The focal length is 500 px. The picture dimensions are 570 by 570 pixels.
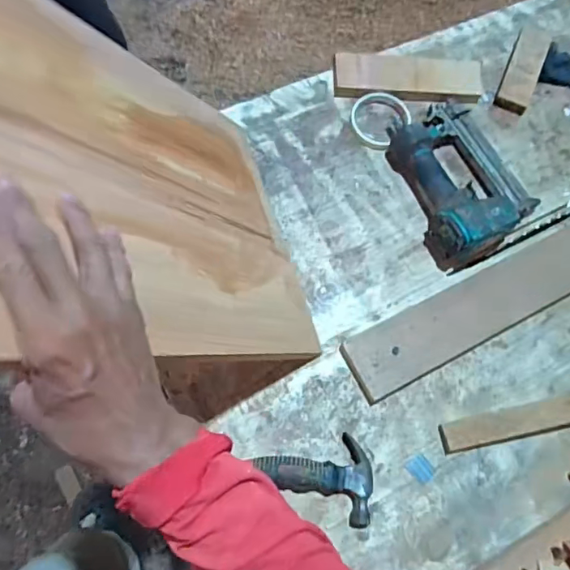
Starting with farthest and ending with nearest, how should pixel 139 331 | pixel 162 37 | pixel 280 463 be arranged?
pixel 162 37, pixel 280 463, pixel 139 331

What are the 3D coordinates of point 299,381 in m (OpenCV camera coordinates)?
(0.018, 0.120, 0.626)

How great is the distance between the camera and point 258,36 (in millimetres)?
1904

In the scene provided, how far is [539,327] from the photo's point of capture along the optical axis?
2.201 ft

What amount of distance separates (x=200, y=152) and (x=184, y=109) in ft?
0.181

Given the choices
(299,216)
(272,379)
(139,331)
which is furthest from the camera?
(299,216)

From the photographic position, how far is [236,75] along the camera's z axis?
5.931 ft

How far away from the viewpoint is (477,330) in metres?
0.659

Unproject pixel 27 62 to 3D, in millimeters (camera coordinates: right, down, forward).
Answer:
(-204, -177, 402)

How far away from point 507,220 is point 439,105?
0.224m

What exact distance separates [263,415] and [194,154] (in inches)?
12.46

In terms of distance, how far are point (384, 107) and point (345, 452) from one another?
49.8cm

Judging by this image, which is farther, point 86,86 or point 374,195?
point 374,195

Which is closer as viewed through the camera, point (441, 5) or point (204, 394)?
point (204, 394)

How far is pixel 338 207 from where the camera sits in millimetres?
713

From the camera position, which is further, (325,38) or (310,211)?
(325,38)

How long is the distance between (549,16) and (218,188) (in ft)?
2.315

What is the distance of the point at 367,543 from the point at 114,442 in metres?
0.381

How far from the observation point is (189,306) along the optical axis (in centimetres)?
44.5

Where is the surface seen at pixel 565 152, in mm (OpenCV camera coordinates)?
(433, -205, 779)

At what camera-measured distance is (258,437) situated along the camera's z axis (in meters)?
0.597

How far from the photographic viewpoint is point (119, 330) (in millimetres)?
315

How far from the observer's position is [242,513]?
12.09 inches
